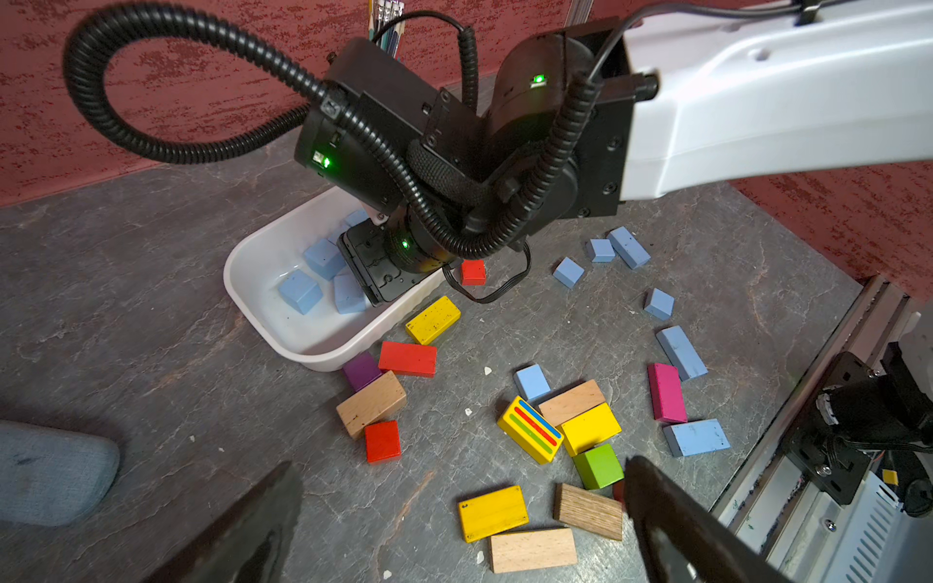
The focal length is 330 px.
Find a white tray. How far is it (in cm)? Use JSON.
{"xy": [319, 338], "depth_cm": 36.1}
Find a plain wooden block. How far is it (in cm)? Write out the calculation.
Pixel: (536, 549)
Opposite edges: (491, 554), (575, 545)
Size in the image = √((575 − 491)² + (554 − 545)²) = 84 px
True size ≈ 7.5 cm
Distance = focal length × true size ÷ size in the image = 330 × 7.5 ÷ 84 = 29.5 cm
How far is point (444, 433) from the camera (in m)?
0.333
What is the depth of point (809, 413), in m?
0.385
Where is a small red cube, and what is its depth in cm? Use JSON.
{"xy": [384, 446], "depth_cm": 29.4}
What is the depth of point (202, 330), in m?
0.351
